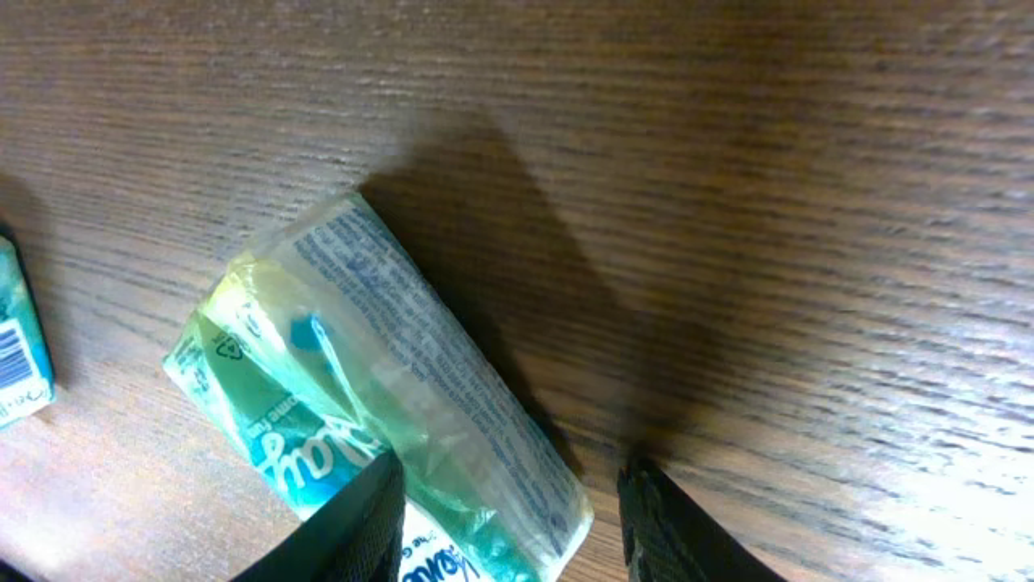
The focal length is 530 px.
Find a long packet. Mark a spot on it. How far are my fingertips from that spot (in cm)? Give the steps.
Where the fingertips would meet: pixel (511, 481), depth ≈ 9.5 cm
Long packet: pixel (325, 361), depth ≈ 8.3 cm
Forward = object depth − fingertip depth = 8.3 − 9.5 = -1.2 cm
Right of the fingertips ≈ -2.9 cm
Down from the fingertips ≈ -2.3 cm
Straight-line distance = √(forward² + right² + down²) = √((-1.2)² + (-2.9)² + (-2.3)²) = 3.9 cm
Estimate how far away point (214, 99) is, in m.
0.101
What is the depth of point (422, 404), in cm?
8.5
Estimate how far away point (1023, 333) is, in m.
0.062
